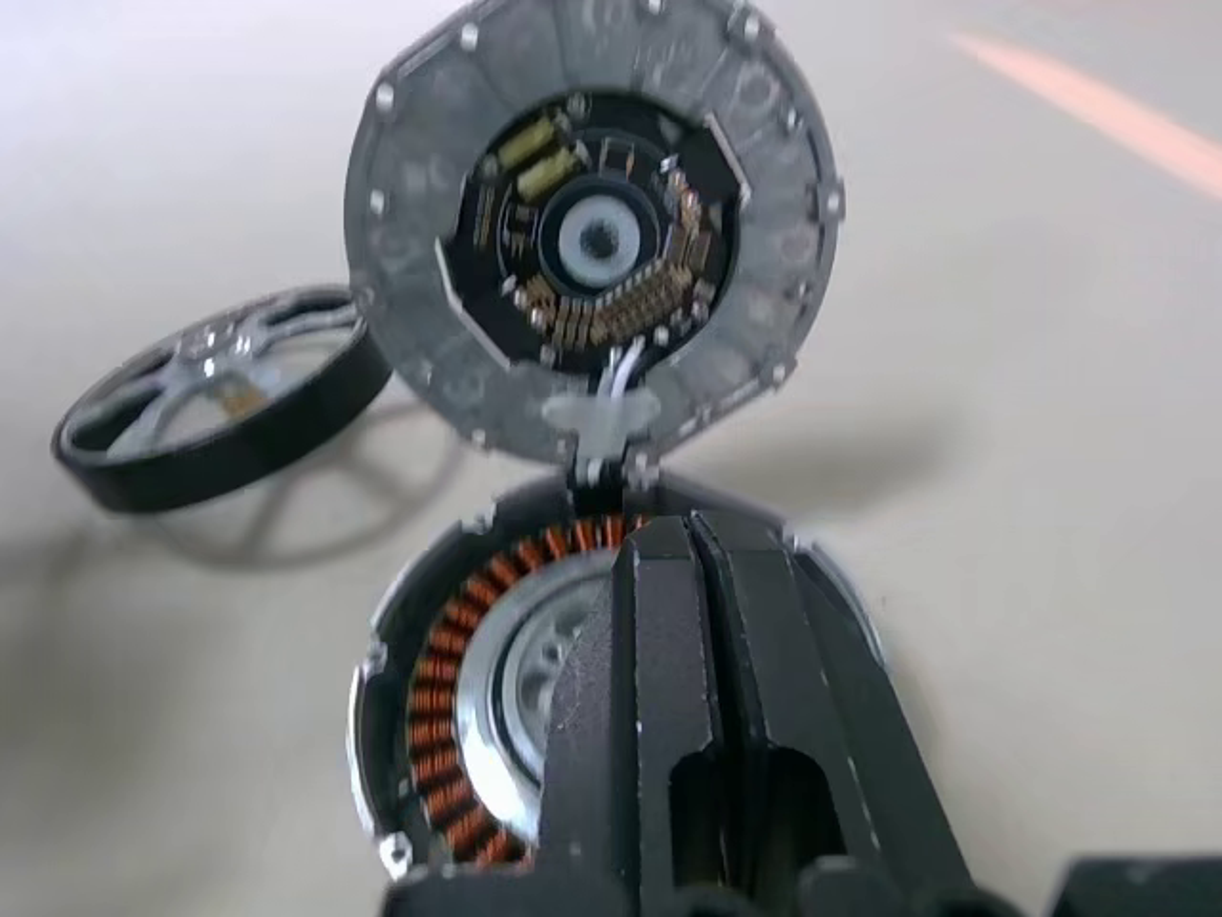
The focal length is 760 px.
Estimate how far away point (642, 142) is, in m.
0.136
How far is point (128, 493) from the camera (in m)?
0.170
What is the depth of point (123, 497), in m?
0.171
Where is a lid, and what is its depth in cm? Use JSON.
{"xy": [596, 195], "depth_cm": 14.0}
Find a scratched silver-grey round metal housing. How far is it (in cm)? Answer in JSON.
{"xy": [707, 58], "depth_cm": 12.8}
